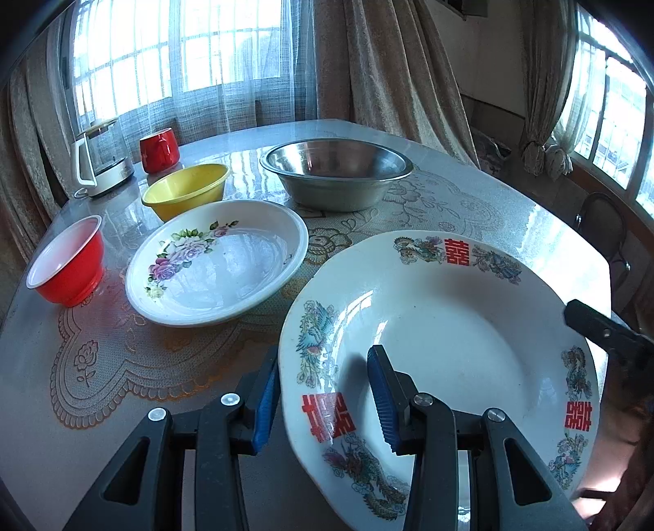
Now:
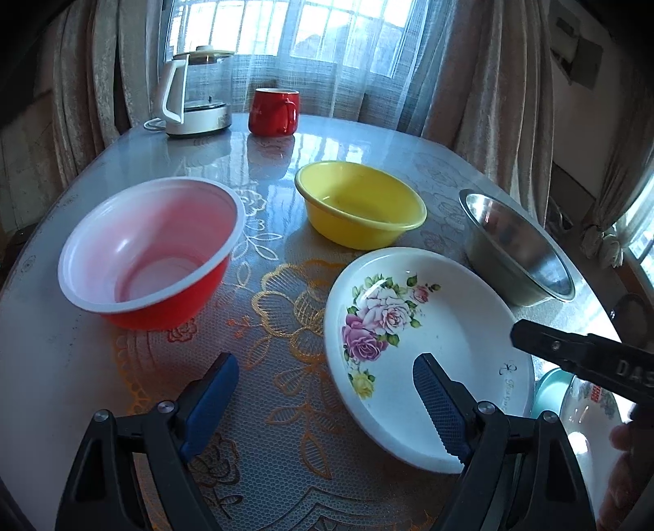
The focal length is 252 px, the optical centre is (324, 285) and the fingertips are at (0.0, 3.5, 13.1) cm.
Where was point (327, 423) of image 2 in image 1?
[140, 321]
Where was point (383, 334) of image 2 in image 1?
[181, 263]
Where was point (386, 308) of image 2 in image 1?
[188, 248]
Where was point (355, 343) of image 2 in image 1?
[160, 272]
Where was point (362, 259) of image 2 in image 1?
[169, 222]
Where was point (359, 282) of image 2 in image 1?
[166, 237]
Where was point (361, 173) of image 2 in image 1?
[196, 172]
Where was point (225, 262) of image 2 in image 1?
[91, 250]
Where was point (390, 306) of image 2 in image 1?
[192, 246]
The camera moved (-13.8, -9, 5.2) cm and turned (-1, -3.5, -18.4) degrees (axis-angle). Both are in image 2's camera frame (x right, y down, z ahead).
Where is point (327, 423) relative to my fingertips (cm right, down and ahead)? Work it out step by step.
In image 1: (140, 321)
Lens distortion: too large to triangulate
Depth ≈ 11.4 cm
Right of the camera ≈ 0.1 cm
Down from the camera ≈ 7.1 cm
Offset = (right, down, depth) - fingertips = (0.1, 7.1, 11.4) - (0.0, 3.5, 13.1) = (0.1, 3.6, -1.7) cm
Between the fingers? no
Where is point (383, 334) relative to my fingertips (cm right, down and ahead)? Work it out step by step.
In image 1: (181, 263)
Lens distortion: too large to triangulate
Depth ≈ 14.9 cm
Right of the camera ≈ 3.6 cm
Down from the camera ≈ 3.0 cm
Offset = (right, down, depth) - fingertips = (3.6, 3.0, 14.9) - (0.0, 3.5, 13.1) = (3.6, -0.5, 1.8) cm
Between the fingers? no
